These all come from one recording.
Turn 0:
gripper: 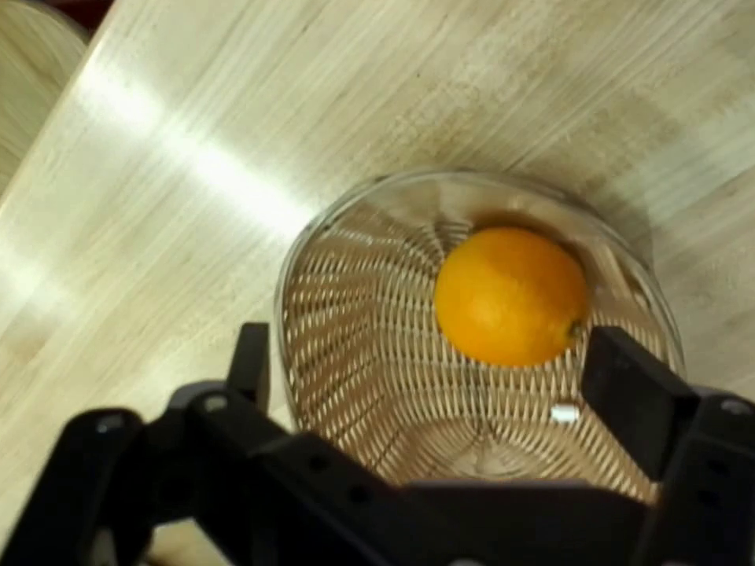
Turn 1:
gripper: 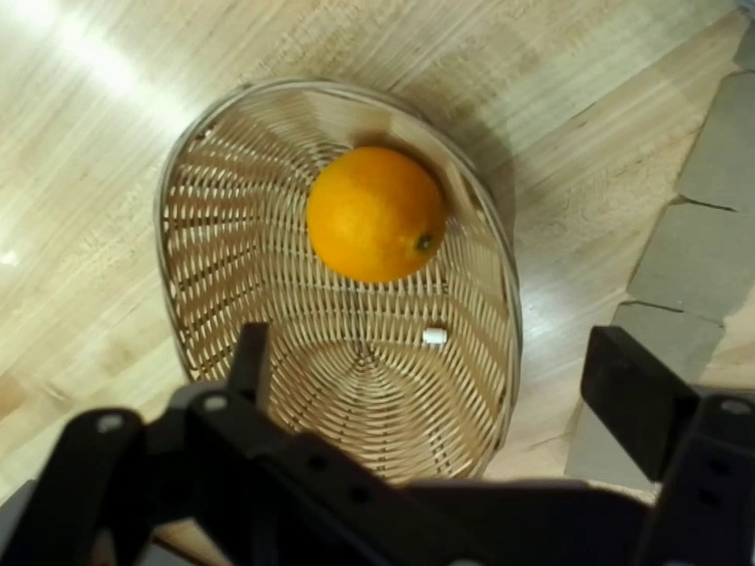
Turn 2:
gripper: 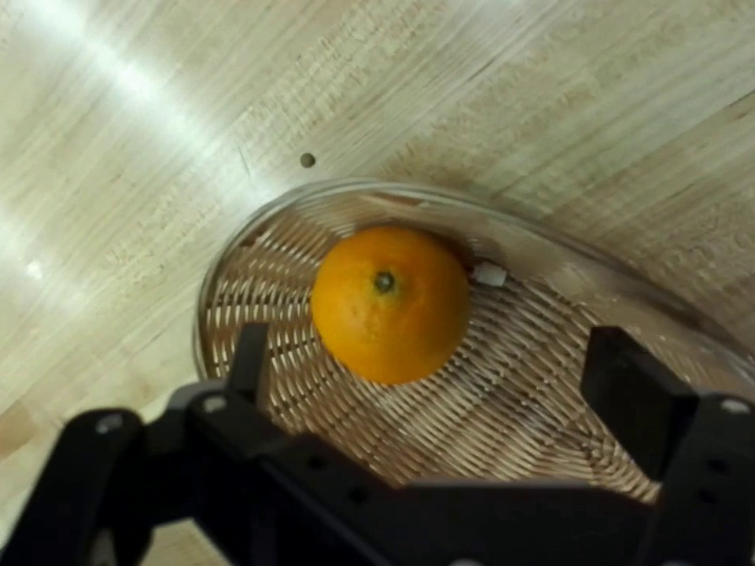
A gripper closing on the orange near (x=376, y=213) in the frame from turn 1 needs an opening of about 5.6 centimetres.
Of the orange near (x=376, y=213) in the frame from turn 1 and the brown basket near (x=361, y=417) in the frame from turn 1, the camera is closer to the orange.
